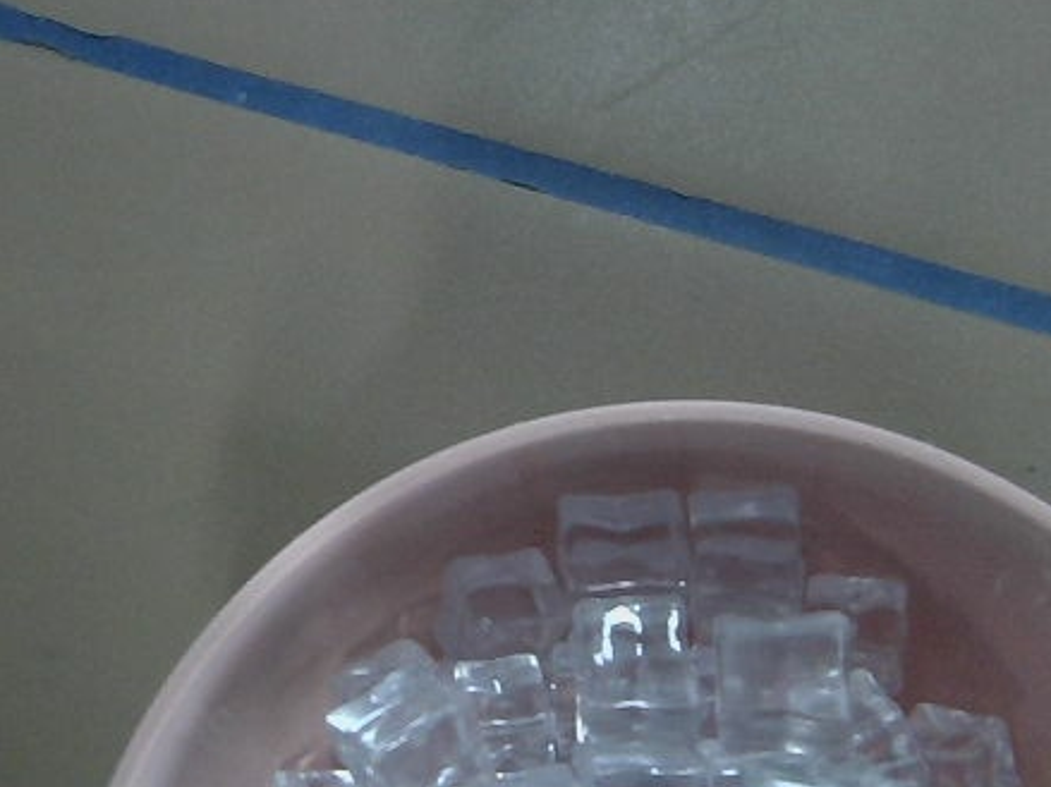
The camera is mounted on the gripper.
### How broad is the ice at (x=501, y=604) in inches? Round it.
1 inch

### How far would I have to move to get from the pink bowl at (x=1037, y=632) to the ice at (x=501, y=604) in a straight line?
[1] 3 inches [2] 4 inches
[2]

### Tell me how far into the scene the pink bowl sits, measured from the camera.
[1] 16 inches [2] 5 inches [3] 11 inches [4] 8 inches
[4]

